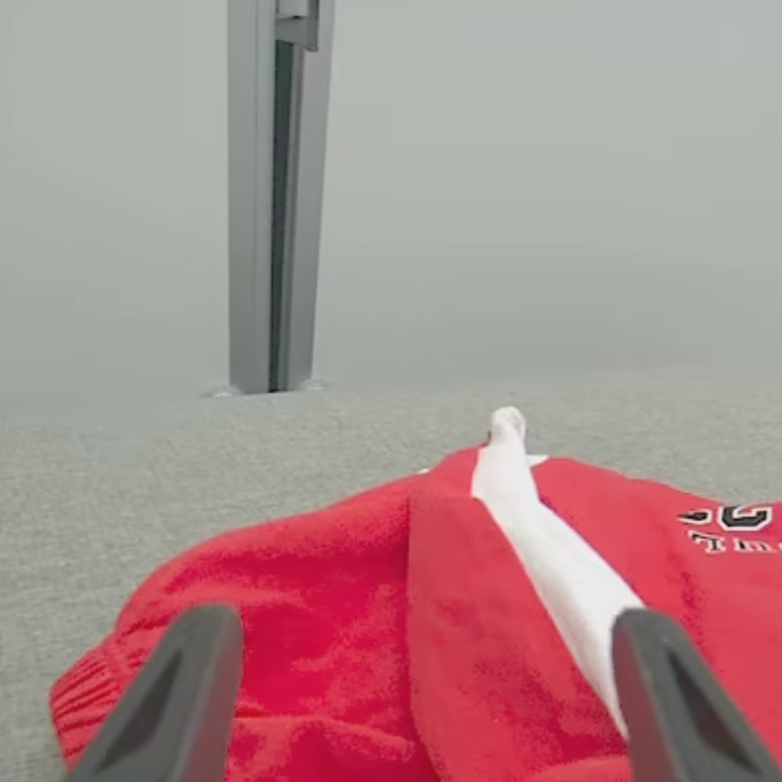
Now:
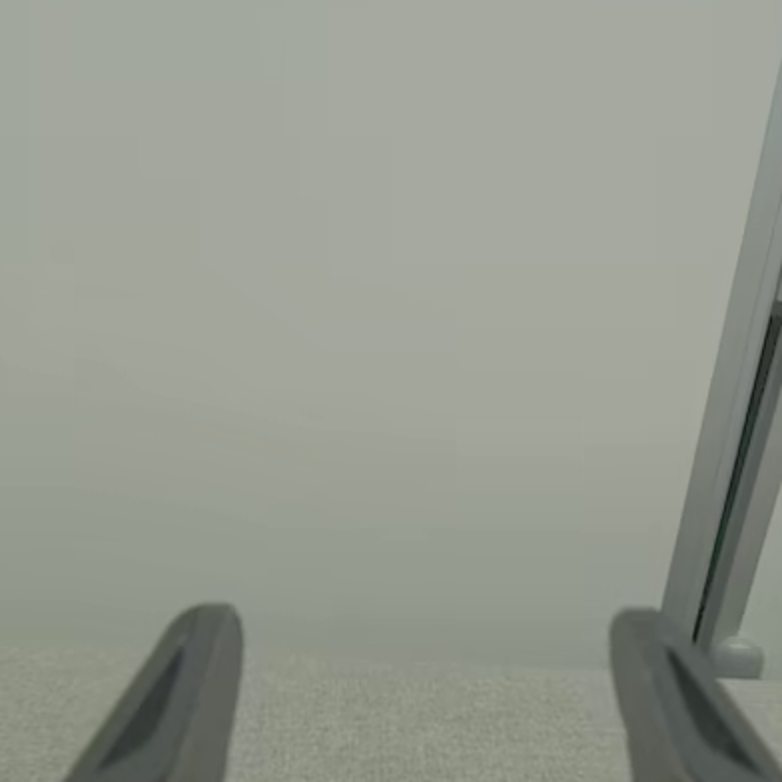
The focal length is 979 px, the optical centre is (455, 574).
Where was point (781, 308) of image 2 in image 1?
[284, 25]
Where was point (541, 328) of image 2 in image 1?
[22, 54]
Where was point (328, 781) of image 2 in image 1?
out of view
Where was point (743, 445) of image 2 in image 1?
[277, 179]
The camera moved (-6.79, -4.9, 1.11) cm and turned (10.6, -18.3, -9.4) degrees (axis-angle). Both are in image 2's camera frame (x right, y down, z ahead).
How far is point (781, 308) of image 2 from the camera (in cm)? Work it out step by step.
Match in image 1: (284, 25)
Lens distortion: too large to triangulate
Depth: about 63.9 cm
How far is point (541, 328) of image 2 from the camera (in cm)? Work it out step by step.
Match in image 1: (22, 54)
Lens distortion: too large to triangulate
Depth: about 62.7 cm
